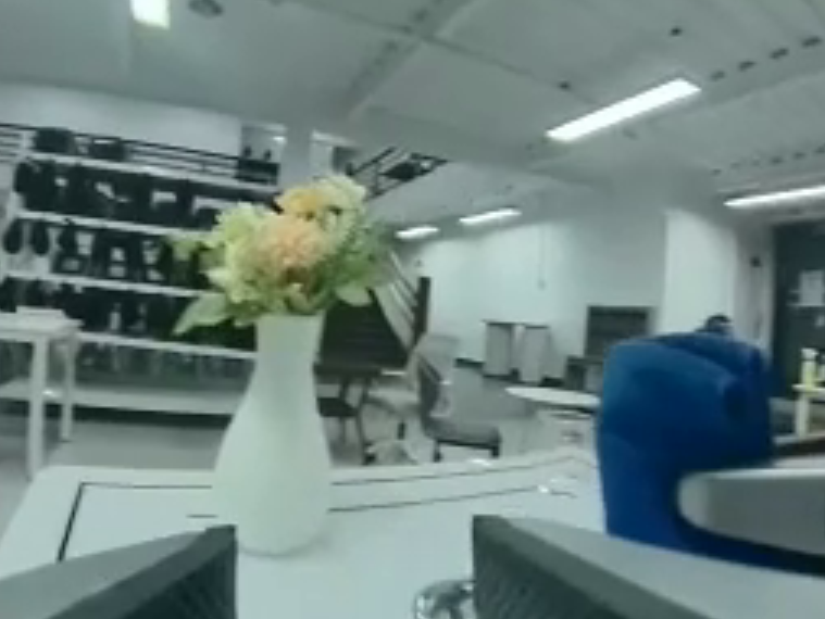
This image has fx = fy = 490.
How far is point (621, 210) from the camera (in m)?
4.50
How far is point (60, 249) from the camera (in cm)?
306.1
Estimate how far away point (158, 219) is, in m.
3.24
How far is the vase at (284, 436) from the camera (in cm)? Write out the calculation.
Actual size: about 8.1 cm
Edges: (226, 436), (324, 436)
Size in pixels = 324 - 226 = 98 px
Depth = focal length * actual size / size in pixels = 490 * 8.1 / 98 = 40.5 cm
